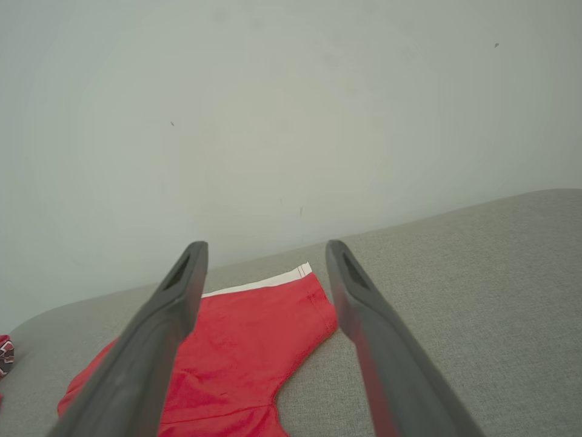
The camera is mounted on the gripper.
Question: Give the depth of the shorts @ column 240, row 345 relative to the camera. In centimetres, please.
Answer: About 30cm

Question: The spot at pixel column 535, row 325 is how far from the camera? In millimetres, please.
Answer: About 253mm

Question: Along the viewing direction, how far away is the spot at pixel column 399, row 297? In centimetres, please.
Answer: About 32cm

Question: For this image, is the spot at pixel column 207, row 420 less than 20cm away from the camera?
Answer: No

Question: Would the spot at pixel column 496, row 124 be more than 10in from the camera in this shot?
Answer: Yes

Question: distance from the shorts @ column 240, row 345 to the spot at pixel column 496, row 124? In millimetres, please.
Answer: About 545mm

